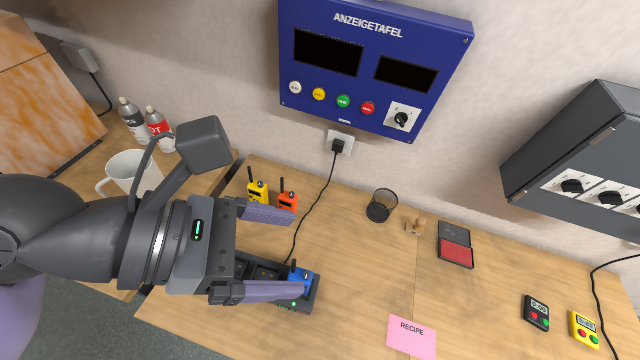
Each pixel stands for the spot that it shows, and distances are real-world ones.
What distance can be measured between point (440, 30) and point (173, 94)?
835 millimetres

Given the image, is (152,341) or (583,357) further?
(152,341)

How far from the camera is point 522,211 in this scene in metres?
0.748

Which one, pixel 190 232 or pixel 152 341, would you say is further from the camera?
pixel 152 341

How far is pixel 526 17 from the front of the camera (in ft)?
1.380

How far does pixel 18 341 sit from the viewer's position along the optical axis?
0.485ft

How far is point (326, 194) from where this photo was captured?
87.8cm

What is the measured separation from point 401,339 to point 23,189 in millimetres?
743

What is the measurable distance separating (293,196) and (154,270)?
0.547 meters

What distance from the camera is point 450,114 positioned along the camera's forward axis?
1.938 ft

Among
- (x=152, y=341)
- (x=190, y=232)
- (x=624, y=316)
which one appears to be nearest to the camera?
(x=190, y=232)

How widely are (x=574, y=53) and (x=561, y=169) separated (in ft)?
0.692

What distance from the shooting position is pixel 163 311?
60.7cm

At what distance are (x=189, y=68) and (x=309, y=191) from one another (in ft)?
1.776

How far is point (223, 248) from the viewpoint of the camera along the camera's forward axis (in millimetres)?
185

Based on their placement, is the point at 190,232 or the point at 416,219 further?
the point at 416,219

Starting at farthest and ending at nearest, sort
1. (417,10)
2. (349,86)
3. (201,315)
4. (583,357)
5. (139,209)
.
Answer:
1. (583,357)
2. (201,315)
3. (349,86)
4. (417,10)
5. (139,209)

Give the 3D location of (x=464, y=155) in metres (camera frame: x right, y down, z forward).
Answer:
(0.396, -0.067, 0.664)

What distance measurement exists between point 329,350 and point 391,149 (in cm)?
56.2

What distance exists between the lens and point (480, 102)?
0.548m

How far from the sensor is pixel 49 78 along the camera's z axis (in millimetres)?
714

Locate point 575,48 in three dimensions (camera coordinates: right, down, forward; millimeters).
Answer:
(455, -234, 431)

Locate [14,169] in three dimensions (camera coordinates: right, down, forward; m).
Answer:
(-0.888, -0.031, 0.704)
